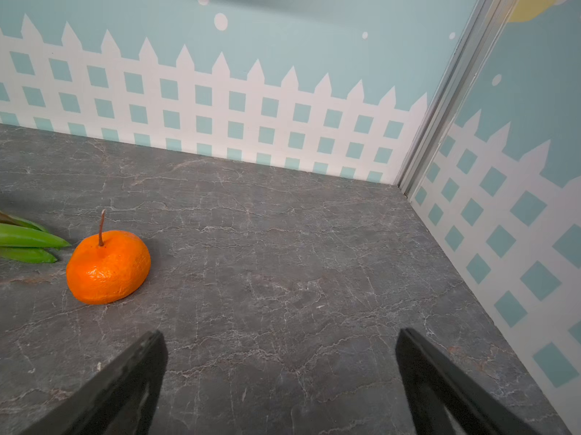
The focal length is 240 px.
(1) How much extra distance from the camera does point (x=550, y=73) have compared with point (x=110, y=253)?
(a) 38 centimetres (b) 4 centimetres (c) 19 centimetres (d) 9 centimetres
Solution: (d)
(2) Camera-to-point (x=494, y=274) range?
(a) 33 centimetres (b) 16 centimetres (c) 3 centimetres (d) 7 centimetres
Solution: (a)
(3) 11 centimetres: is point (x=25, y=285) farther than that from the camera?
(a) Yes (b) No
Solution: (a)
